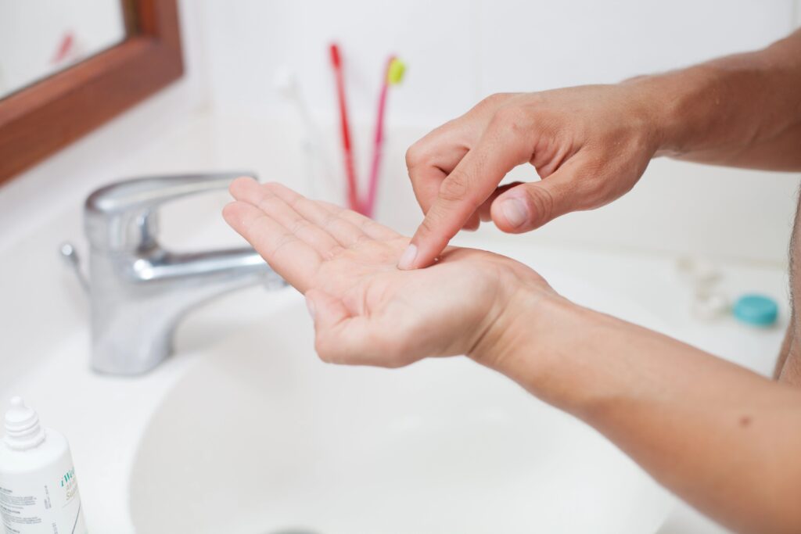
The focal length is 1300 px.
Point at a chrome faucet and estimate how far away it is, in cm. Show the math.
Pixel: (150, 270)
Edge pixels: (114, 373), (187, 174)
Size in the image = sqrt((187 - 114)^2 + (373 - 174)^2) = 212 px
Physical size ≈ 15.1 cm
Distance from the camera = focal length * physical size / size in the image = 1300 * 15.1 / 212 = 92.6 cm
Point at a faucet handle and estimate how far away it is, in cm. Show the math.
Pixel: (140, 206)
Edge pixels: (86, 230), (251, 172)
Size in the image = sqrt((251 - 86)^2 + (230 - 172)^2) = 175 px
Physical size ≈ 12.2 cm
Distance from the camera = focal length * physical size / size in the image = 1300 * 12.2 / 175 = 90.6 cm
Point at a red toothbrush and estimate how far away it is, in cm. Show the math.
Pixel: (344, 130)
Edge pixels: (335, 42), (356, 210)
Size in the image = sqrt((356 - 335)^2 + (210 - 42)^2) = 169 px
Physical size ≈ 14.5 cm
Distance from the camera = focal length * physical size / size in the image = 1300 * 14.5 / 169 = 111.5 cm
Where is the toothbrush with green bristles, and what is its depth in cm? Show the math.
Pixel: (389, 80)
Edge pixels: (368, 216), (393, 56)
Size in the image = sqrt((393 - 368)^2 + (216 - 56)^2) = 162 px
Physical size ≈ 13.5 cm
Distance from the camera = focal length * physical size / size in the image = 1300 * 13.5 / 162 = 108.3 cm
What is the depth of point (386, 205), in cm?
112.6
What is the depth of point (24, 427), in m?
0.74
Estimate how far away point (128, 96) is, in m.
1.05
